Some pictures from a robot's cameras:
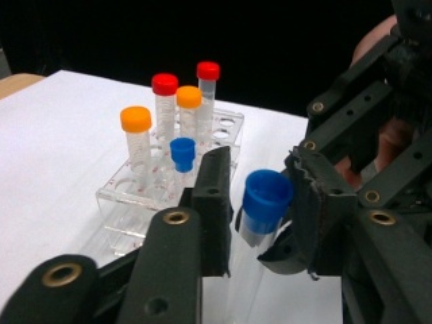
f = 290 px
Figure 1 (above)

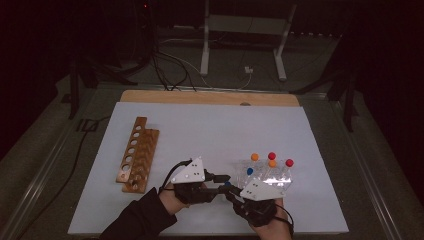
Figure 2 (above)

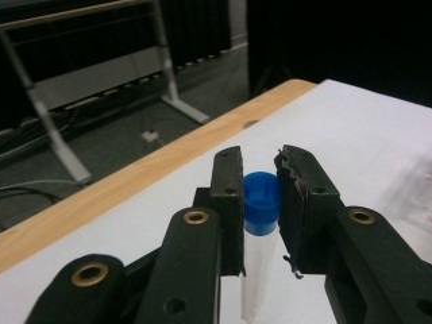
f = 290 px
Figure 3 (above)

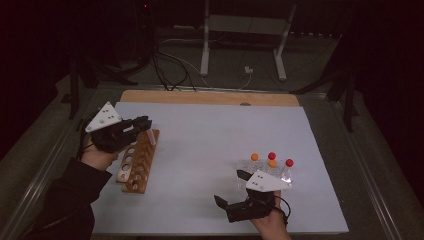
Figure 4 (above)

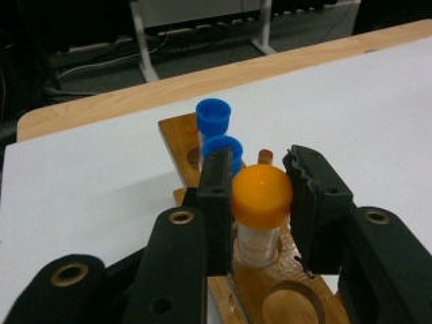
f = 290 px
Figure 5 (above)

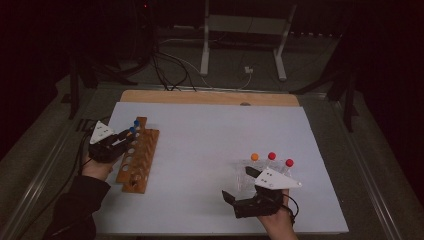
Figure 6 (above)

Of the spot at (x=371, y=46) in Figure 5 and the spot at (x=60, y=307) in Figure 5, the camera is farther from the spot at (x=371, y=46) in Figure 5.
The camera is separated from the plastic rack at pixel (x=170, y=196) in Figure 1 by 220 millimeters.
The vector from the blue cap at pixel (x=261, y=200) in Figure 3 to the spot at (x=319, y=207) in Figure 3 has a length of 21 millimeters.
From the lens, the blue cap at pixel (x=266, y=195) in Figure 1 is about 105 millimeters away.
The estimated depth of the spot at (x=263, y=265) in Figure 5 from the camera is 103 millimeters.
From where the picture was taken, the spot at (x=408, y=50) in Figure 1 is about 126 millimeters away.
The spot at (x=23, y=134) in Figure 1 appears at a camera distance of 391 millimeters.
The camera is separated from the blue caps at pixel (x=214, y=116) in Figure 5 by 131 millimeters.
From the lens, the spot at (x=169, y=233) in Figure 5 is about 66 millimeters away.
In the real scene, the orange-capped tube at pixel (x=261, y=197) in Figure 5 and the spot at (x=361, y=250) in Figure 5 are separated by 33 millimeters, point to point.
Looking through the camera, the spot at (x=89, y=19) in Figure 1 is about 1045 millimeters away.
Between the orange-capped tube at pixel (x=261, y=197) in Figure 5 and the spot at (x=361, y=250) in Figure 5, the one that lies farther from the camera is the orange-capped tube at pixel (x=261, y=197) in Figure 5.
